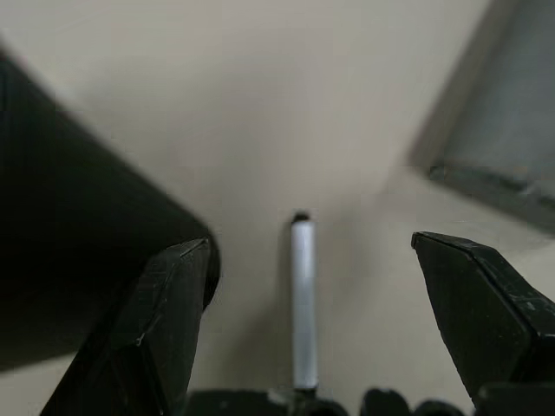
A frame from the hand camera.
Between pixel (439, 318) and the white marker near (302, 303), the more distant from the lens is the white marker near (302, 303).
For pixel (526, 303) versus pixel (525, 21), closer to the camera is pixel (526, 303).
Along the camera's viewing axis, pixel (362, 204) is 154 millimetres out.
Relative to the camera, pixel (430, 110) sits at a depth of 159 millimetres.
